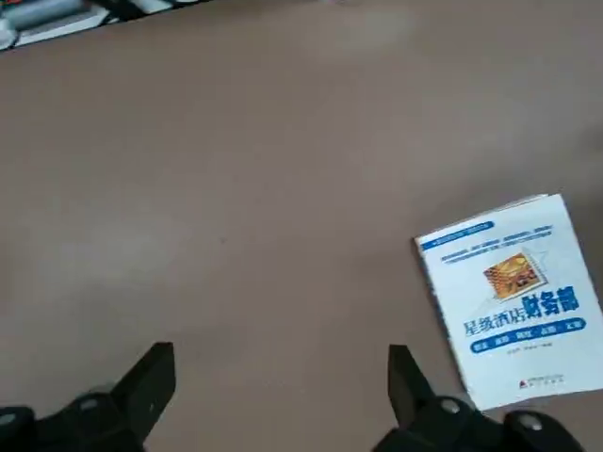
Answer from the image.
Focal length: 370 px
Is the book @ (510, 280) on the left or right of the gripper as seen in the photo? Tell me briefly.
The lateral correction needed for the book @ (510, 280) is to the right.
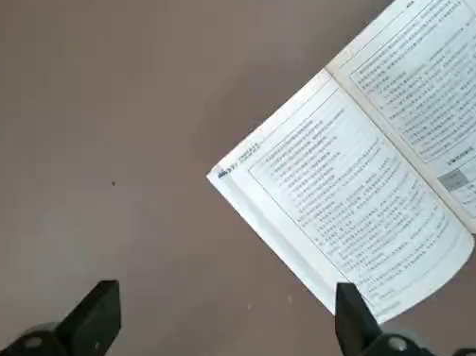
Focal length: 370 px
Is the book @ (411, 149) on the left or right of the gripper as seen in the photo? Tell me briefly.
The lateral correction needed for the book @ (411, 149) is to the right.
